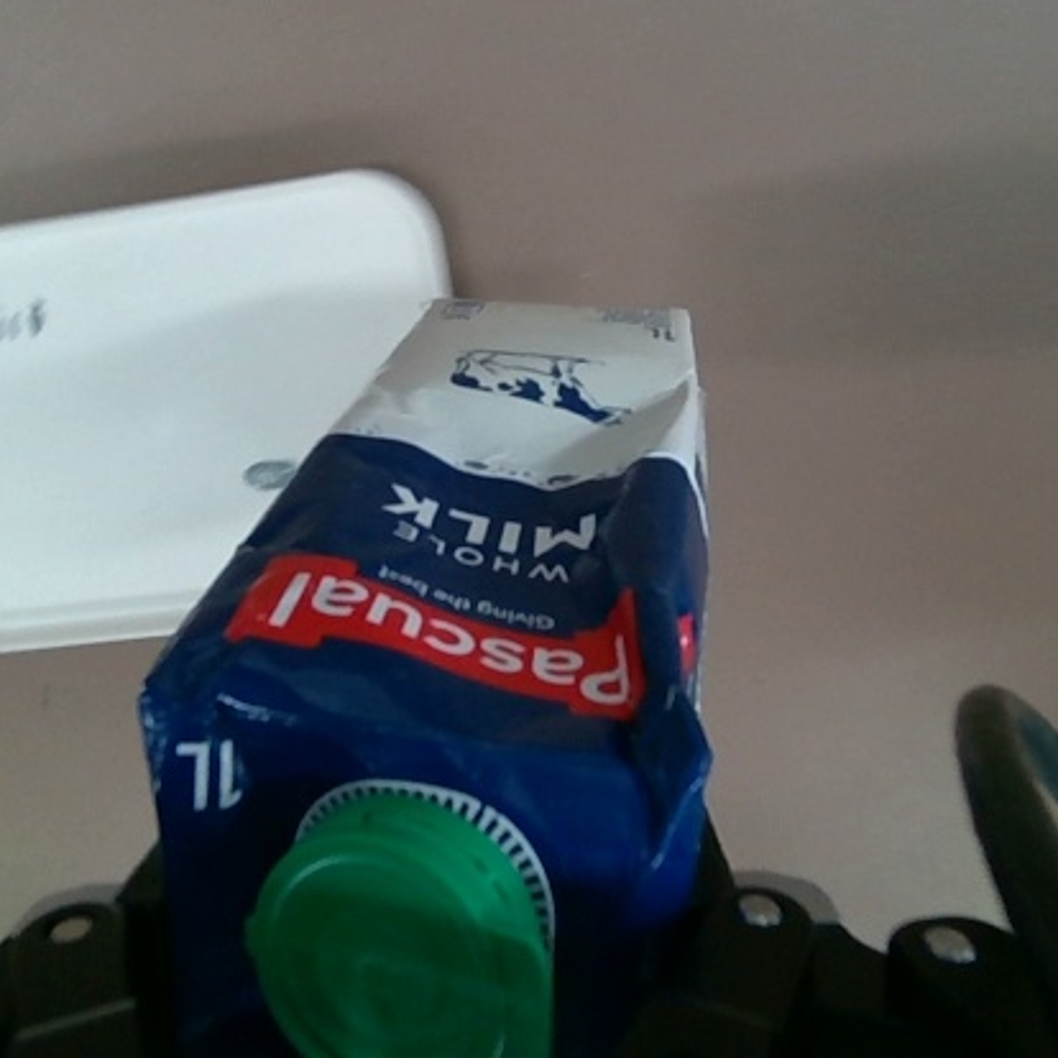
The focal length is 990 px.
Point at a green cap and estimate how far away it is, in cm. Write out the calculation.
Pixel: (397, 944)
Edges: (249, 926), (540, 926)
Span in pixels = 540 - 249 = 291 px
True span ≈ 3.1 cm
Distance = focal length × true span / span in pixels = 990 × 3.1 / 291 = 10.5 cm
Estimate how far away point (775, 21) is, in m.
0.394
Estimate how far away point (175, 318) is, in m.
0.453
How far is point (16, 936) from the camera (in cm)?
10.9
